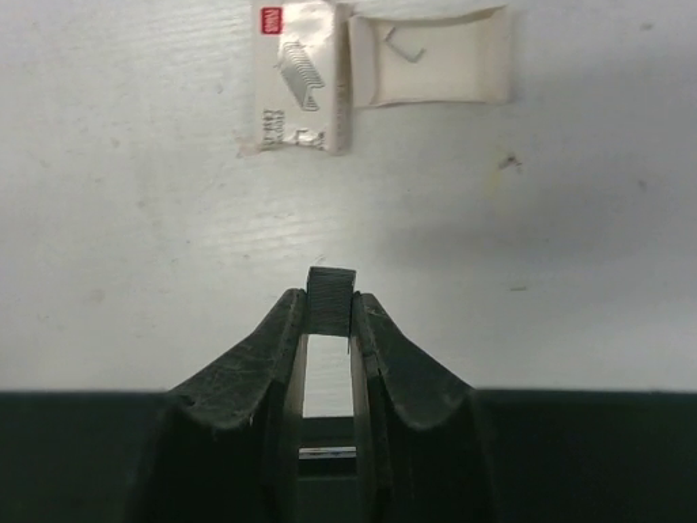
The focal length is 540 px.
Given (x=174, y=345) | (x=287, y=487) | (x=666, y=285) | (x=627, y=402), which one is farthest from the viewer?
(x=174, y=345)

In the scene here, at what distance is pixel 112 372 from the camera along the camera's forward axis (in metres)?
0.254

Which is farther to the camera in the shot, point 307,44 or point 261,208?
point 261,208

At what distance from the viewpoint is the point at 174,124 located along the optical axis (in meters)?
0.207

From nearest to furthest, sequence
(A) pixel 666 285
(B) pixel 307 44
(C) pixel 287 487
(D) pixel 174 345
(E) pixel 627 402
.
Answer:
(E) pixel 627 402
(C) pixel 287 487
(B) pixel 307 44
(A) pixel 666 285
(D) pixel 174 345

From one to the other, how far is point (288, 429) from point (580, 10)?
165 millimetres

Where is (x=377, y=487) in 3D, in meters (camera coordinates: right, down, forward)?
(0.003, 0.027, 0.065)

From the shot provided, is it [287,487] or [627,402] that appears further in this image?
[287,487]

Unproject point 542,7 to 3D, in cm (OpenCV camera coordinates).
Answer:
(6.5, -8.5, 17.5)

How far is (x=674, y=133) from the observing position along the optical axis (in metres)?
0.183

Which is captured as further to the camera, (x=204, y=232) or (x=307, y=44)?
(x=204, y=232)

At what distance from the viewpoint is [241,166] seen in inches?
8.23

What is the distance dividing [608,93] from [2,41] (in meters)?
0.231

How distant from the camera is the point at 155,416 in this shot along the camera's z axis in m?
0.034

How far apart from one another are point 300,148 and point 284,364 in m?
0.127

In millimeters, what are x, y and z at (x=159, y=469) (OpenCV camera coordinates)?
(-12, 13, 35)

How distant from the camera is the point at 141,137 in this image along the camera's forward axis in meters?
0.211

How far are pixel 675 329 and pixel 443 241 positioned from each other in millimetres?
95

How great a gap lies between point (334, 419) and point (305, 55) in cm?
15.7

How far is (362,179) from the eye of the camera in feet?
0.669

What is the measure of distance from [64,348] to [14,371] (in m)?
0.035

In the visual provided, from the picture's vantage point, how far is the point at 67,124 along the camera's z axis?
213mm

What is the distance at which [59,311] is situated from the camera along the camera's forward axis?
246 mm
